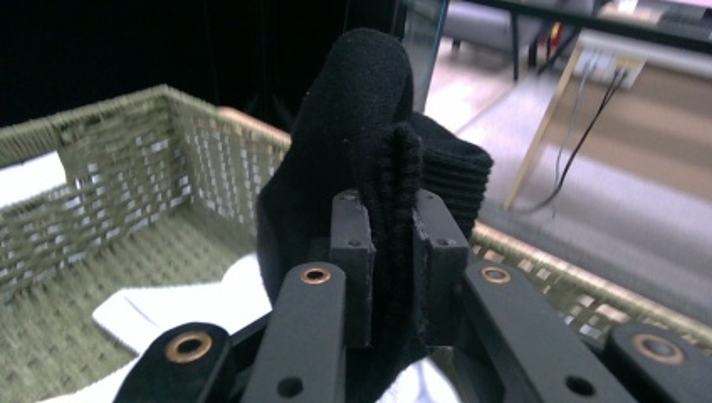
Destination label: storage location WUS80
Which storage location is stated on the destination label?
The stated storage location is WUS80.
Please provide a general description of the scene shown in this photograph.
A dark gripper is holding a piece of black knitted fabric above a woven basket, in which some white fabric is lying. In the blurred background, there are a pale floor, furniture and some cables.
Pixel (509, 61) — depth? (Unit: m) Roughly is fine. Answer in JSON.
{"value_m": 3.3}
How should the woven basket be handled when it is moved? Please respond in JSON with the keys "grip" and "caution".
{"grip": "Hold it by the rim or the handle opening.", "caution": "Keep it level and avoid crushing or snagging the woven sides."}
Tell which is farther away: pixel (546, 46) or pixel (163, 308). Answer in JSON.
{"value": "pixel (546, 46)"}
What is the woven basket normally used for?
Storing or carrying household items.
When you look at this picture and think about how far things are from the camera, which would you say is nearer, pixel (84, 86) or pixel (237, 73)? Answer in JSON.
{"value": "pixel (84, 86)"}
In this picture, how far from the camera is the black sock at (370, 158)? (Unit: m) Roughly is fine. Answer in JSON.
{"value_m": 0.1}
